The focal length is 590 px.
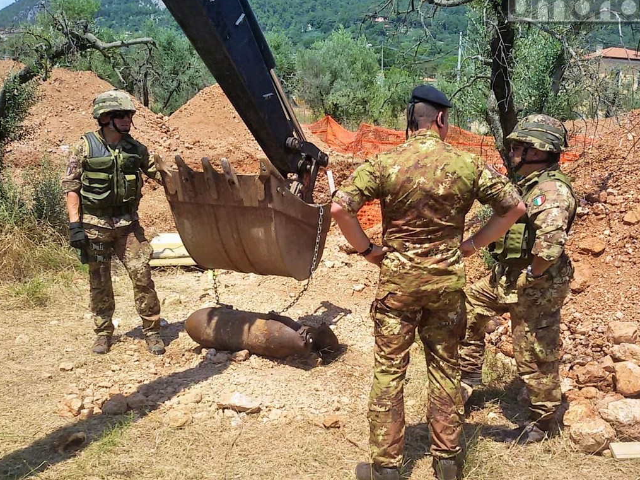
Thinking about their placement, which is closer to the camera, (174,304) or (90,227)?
(90,227)

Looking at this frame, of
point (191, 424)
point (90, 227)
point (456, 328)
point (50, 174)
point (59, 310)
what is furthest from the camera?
point (50, 174)

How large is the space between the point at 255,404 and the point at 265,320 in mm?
863

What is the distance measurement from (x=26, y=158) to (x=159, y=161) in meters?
9.05

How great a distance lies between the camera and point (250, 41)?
12.3ft

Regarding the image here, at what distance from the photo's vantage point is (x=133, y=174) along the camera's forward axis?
195 inches

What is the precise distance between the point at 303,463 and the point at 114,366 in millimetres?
2055

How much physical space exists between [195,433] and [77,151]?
2.50 meters

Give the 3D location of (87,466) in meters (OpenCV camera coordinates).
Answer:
(-1.32, 1.29, 3.35)

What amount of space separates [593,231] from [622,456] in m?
3.17

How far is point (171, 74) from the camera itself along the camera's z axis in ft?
79.3

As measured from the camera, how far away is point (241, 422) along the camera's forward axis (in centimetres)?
388

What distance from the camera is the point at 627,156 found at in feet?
21.2

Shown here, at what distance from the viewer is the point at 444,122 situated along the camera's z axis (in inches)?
118

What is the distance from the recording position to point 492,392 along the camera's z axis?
4254 mm

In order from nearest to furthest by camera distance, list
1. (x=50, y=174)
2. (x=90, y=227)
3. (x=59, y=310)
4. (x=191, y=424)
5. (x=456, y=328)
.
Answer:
(x=456, y=328) → (x=191, y=424) → (x=90, y=227) → (x=59, y=310) → (x=50, y=174)

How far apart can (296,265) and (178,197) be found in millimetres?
1075

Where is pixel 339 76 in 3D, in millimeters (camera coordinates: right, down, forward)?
(846, -7014, 25226)

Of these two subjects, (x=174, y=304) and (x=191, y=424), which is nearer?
(x=191, y=424)

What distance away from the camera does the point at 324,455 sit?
3.47m

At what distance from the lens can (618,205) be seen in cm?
602

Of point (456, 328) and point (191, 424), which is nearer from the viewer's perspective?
point (456, 328)

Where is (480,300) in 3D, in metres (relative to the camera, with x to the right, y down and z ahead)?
(1.05, 0.40, 3.80)
